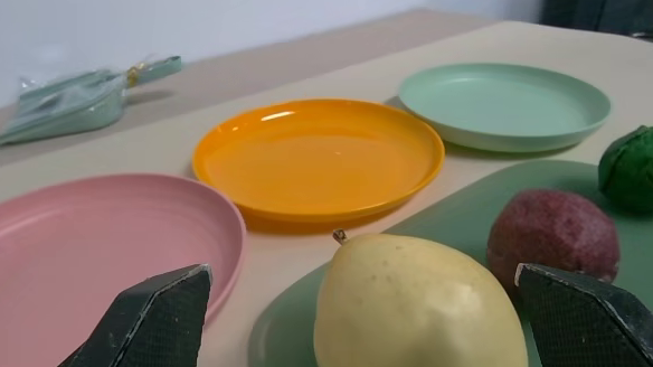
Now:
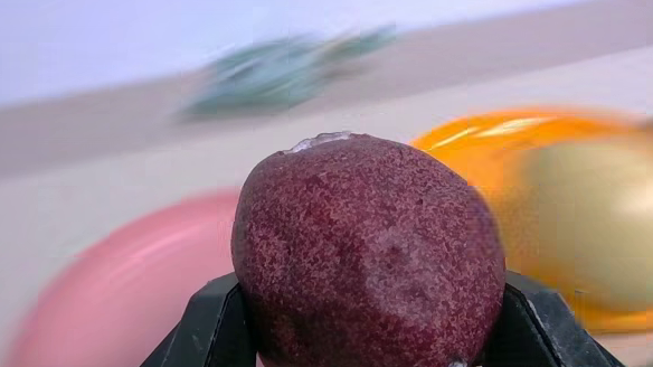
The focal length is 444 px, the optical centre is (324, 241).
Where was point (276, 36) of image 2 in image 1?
[83, 69]
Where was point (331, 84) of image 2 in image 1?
[142, 104]
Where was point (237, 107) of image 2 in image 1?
[53, 131]
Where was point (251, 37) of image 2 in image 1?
[57, 71]
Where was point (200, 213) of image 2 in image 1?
[28, 207]
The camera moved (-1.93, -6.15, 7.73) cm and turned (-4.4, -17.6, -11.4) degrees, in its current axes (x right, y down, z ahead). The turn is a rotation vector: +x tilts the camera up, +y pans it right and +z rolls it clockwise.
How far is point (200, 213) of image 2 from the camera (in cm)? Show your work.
Same point in image 1: (28, 207)
Lens distortion: small
Without the rotation = (28, 207) rotated by (4.4, 17.6, 11.4) degrees = (207, 141)
Parallax in y = 141 - 213 = -72 px
Pixels from centre = 141 - 241 = -100 px
Depth = (focal length * move down - pixels from centre * move ahead) / parallax = (444 * (-6.15) - (-100) * 7.73) / (-72) = (-2730.6 - (-773)) / (-72) = -1957.6 / (-72) = 27.2 cm
